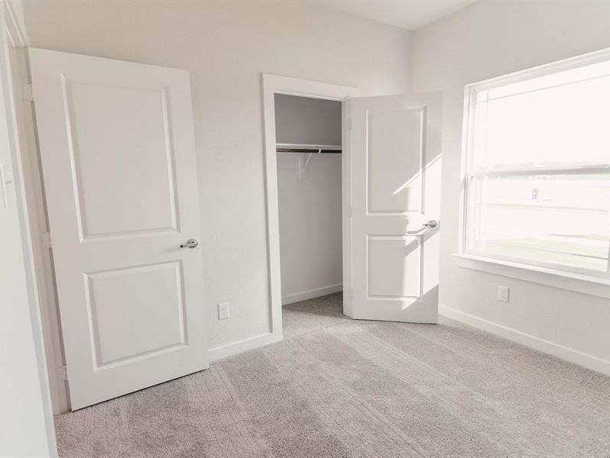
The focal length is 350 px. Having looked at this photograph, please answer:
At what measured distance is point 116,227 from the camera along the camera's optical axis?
212cm

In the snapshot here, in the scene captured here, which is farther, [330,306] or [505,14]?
[330,306]

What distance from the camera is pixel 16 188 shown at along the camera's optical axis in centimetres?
137

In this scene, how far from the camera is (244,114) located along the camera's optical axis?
8.54ft

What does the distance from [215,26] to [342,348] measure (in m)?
2.54

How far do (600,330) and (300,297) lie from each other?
2.59 m

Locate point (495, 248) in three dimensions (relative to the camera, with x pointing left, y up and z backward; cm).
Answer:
(-166, -17, -302)

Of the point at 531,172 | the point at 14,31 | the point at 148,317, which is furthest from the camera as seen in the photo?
the point at 531,172

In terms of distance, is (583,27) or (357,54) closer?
(583,27)

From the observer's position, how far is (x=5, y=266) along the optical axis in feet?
3.51

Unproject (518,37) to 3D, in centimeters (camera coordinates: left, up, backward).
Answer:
(-162, 145, -263)

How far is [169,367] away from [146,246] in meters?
0.84

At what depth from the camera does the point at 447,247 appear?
333cm

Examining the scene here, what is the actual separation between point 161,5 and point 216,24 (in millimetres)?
360

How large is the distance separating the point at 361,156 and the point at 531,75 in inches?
55.2

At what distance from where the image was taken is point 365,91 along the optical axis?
3240mm

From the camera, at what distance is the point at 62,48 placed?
1982mm

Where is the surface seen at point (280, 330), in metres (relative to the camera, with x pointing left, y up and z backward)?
(0.21, -0.86, -2.94)

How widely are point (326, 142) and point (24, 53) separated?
109 inches

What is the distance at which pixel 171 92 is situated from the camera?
222 centimetres

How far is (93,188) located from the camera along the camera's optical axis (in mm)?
2033

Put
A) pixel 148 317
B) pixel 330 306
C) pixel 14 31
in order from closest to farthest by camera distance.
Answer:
pixel 14 31, pixel 148 317, pixel 330 306

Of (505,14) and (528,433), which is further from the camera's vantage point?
(505,14)
